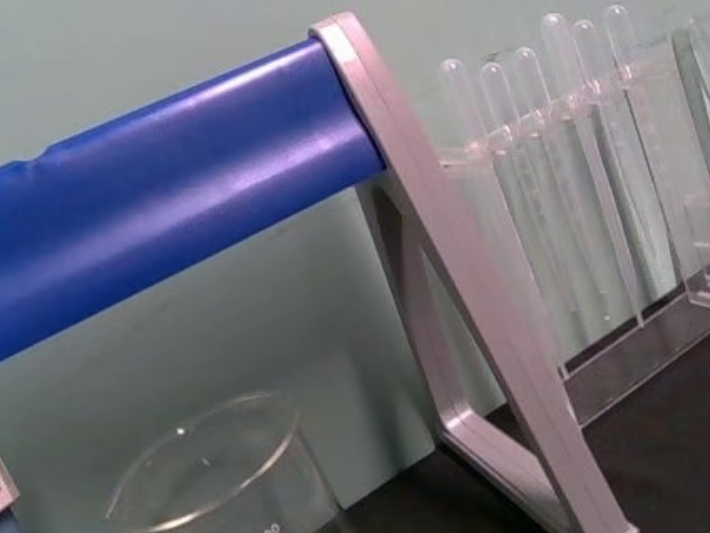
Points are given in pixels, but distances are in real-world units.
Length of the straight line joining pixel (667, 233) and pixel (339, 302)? I'd say 28.6 cm.
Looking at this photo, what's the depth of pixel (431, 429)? Roughly 52.0 cm.
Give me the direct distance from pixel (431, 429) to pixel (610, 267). Somewhere around 19.5 cm.
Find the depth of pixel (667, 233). Roughly 54.1 cm.
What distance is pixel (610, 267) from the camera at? I'd say 53.0 cm.
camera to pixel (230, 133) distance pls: Approximately 28.8 cm.
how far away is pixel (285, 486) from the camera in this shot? Roughly 33.6 cm from the viewpoint.
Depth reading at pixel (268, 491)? Around 33.1 cm.
